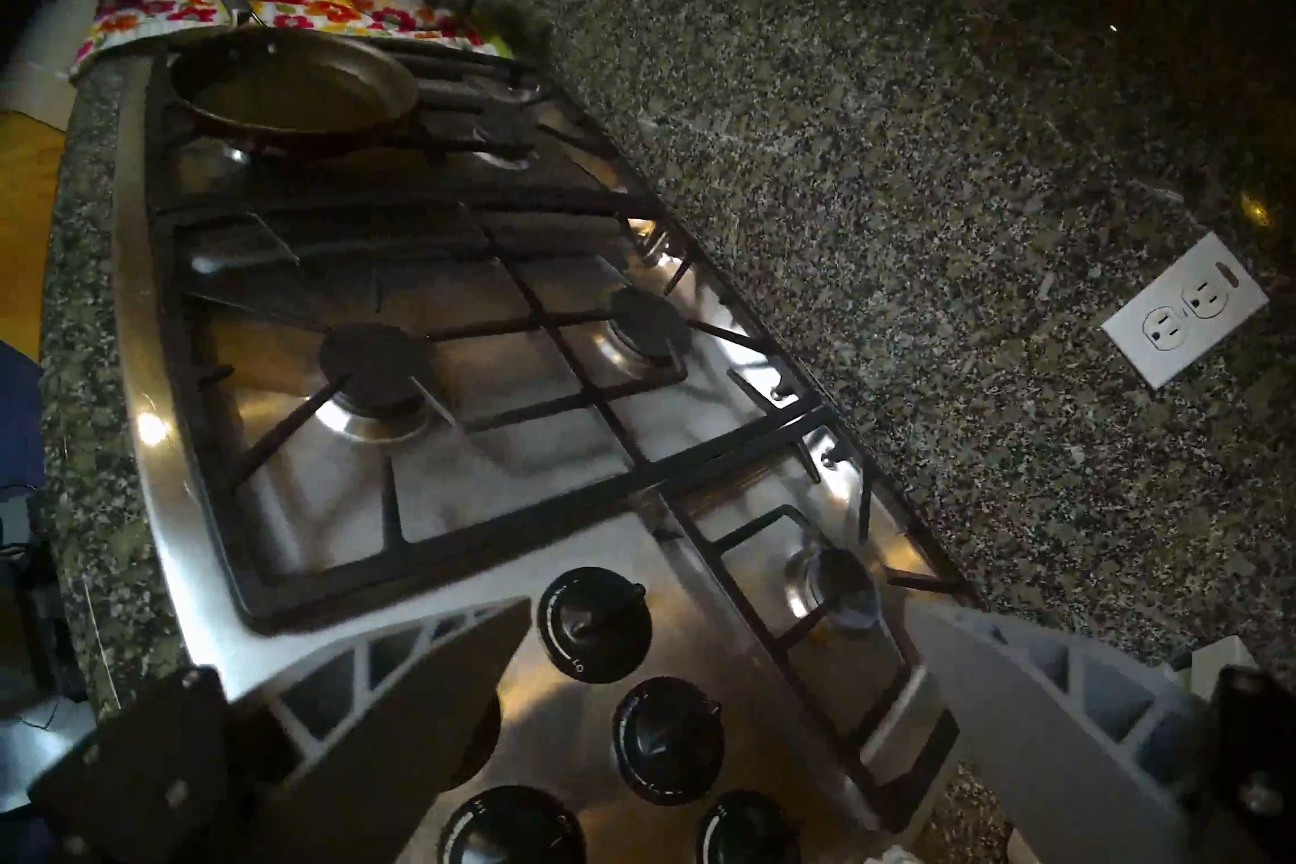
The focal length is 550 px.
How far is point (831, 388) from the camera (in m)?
0.61
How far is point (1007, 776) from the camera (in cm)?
7.6
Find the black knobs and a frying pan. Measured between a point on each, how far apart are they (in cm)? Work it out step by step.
Black knobs: pixel (629, 727), depth ≈ 28.6 cm
Frying pan: pixel (290, 84), depth ≈ 39.4 cm
Difference across the image ≈ 57.2 cm
Depth difference = 39.4 − 28.6 = 10.8 cm
Distance = √(difference across the image² + depth difference²) = √(57.2² + 10.8²) = 58.2 cm
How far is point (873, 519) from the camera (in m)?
0.48
